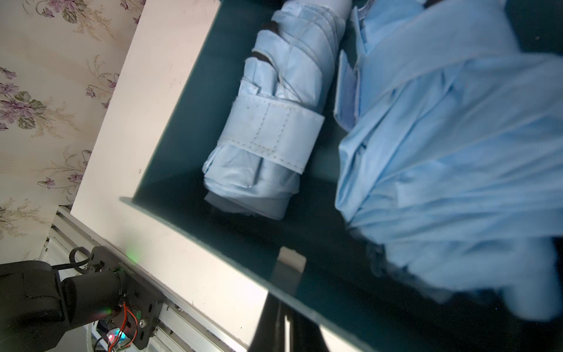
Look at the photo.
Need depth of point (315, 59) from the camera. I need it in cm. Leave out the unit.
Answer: 11.4
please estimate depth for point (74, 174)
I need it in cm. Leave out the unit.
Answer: 47.3
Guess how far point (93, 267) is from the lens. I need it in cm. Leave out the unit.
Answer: 33.0
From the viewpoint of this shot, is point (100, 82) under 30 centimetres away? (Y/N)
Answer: N
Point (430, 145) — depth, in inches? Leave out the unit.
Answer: 2.8
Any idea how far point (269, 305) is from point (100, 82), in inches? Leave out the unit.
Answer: 25.9
